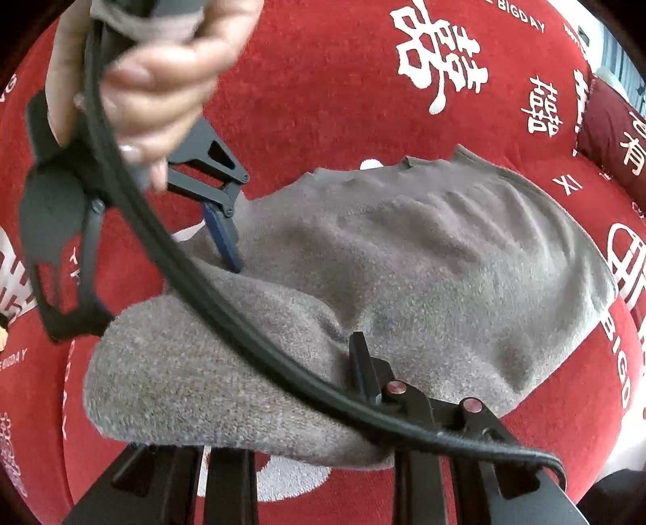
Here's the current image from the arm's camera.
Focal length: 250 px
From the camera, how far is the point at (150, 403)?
That's 57 mm.
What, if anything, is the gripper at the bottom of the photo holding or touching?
It doesn't appear to be gripping anything, though its black parts are right in front of the grey cloth and may be touching it.
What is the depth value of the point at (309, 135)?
Somewhere near 258 mm.
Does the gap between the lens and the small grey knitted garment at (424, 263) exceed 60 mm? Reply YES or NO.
YES
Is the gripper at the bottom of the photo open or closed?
It looks open, with its black jaws spread apart.
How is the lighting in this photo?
Bright and fairly even.
